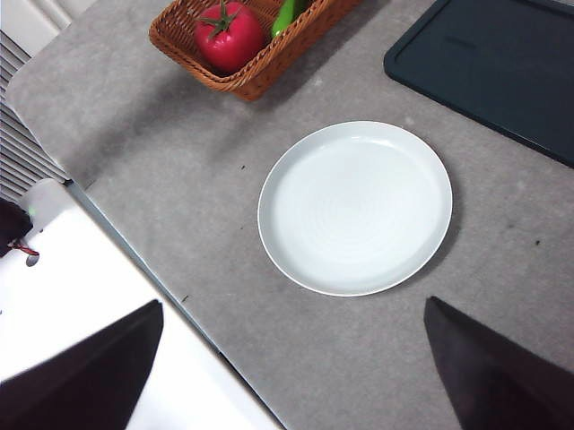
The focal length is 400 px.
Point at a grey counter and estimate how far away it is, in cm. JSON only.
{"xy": [162, 152], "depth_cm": 51.1}
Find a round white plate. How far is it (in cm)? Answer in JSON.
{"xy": [356, 209], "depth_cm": 39.7}
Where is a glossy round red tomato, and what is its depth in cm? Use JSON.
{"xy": [229, 37], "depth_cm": 47.7}
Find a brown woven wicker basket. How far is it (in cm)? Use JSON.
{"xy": [261, 73], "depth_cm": 46.8}
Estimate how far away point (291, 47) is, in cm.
47.8
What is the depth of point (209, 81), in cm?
44.8
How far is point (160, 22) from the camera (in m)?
0.522
